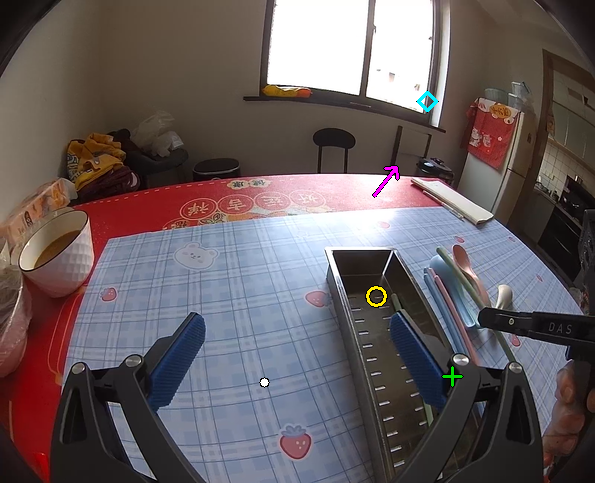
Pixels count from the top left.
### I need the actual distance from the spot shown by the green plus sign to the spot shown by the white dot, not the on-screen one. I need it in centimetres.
16.0 centimetres

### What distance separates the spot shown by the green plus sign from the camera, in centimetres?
5.7 centimetres

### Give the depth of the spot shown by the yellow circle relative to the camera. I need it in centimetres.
26.2 centimetres

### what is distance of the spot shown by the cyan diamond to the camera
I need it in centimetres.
137.3 centimetres

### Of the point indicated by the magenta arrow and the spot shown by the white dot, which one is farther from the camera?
the point indicated by the magenta arrow

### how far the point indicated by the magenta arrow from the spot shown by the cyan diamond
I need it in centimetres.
72.0 centimetres

